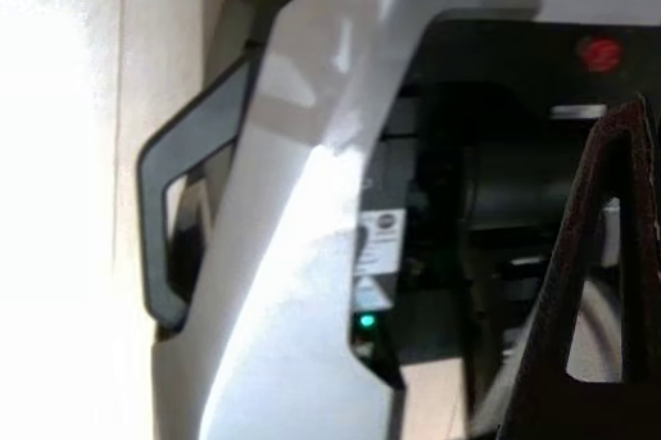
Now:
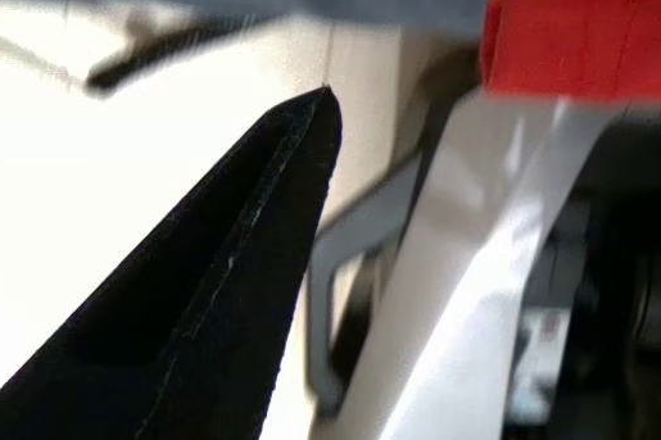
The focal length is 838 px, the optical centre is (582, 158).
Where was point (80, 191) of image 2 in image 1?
out of view
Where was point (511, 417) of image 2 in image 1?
[356, 313]
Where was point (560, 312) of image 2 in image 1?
[394, 212]
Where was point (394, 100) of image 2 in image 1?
[199, 19]
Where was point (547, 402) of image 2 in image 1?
[388, 299]
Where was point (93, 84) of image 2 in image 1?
out of view
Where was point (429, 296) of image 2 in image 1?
[268, 200]
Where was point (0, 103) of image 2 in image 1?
out of view
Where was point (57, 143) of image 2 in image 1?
out of view
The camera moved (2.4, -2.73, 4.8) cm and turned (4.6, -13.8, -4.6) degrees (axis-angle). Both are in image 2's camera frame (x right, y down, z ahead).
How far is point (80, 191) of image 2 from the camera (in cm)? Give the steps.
In image 1: out of view, so can't triangulate
Depth by eye ≈ 70.6 cm
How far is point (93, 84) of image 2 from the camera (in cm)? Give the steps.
In image 1: out of view, so can't triangulate
Depth by eye ≈ 61.2 cm
